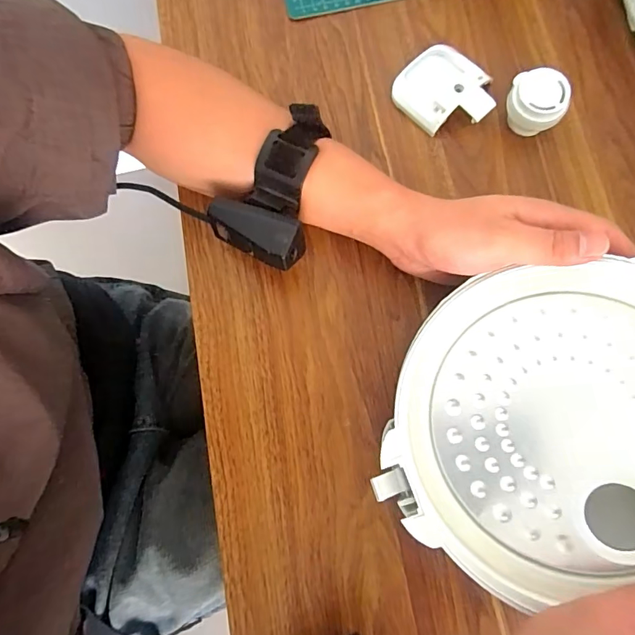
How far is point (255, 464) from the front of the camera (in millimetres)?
322

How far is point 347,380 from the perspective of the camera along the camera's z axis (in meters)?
0.330

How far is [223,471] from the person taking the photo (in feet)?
1.060

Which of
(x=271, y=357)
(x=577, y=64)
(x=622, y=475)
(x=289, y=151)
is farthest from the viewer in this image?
(x=577, y=64)

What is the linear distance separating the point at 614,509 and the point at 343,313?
20.5cm

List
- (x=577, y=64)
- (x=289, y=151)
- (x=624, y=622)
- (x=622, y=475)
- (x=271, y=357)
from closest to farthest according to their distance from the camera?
(x=624, y=622) → (x=622, y=475) → (x=289, y=151) → (x=271, y=357) → (x=577, y=64)

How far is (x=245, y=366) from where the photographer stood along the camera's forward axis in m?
0.336

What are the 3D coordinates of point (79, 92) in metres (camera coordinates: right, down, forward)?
(-0.136, -0.129, 0.258)

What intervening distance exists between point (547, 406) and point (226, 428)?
216 mm

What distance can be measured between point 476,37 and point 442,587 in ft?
1.459

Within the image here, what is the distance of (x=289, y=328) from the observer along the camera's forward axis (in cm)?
34.0

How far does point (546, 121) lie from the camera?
338 mm

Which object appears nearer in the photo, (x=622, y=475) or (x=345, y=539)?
(x=622, y=475)

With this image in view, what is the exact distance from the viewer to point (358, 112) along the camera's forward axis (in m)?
0.379

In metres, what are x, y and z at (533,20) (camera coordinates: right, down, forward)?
(0.194, -0.266, 0.386)

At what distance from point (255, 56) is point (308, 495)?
1.200 feet

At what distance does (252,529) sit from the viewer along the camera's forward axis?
1.027ft

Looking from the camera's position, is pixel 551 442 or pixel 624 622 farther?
pixel 551 442

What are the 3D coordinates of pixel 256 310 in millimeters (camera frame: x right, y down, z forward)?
(-46, -6, 344)

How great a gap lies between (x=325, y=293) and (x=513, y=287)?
13.4 cm

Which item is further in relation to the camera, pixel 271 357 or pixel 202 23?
pixel 202 23

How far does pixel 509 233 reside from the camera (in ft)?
0.851

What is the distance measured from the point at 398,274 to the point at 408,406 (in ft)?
0.349
